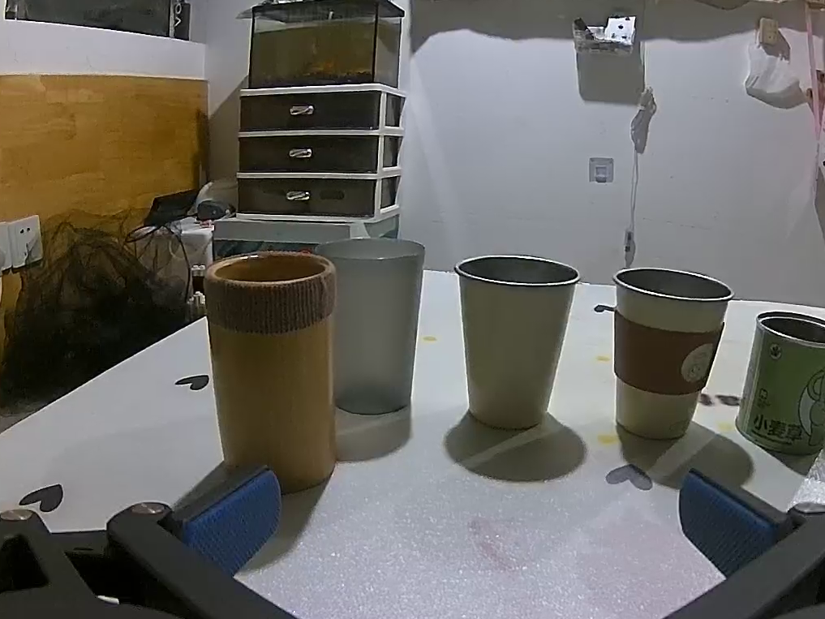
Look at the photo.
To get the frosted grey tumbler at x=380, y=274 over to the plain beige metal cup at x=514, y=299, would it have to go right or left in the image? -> right
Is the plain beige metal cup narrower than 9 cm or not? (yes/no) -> yes
